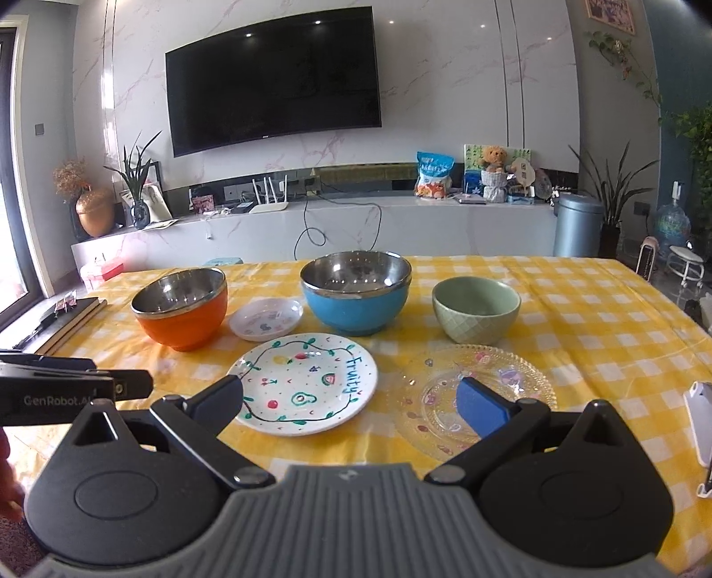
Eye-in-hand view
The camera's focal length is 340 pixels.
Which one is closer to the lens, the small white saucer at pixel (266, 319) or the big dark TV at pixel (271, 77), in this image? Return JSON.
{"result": "small white saucer"}
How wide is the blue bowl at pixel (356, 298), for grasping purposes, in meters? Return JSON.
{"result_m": 0.110}
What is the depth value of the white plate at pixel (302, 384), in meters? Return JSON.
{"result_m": 0.303}
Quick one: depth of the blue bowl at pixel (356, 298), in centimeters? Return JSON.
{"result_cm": 32.6}
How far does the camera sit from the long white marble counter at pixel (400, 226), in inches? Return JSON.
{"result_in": 61.0}
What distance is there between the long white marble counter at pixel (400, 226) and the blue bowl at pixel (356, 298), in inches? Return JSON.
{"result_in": 51.0}
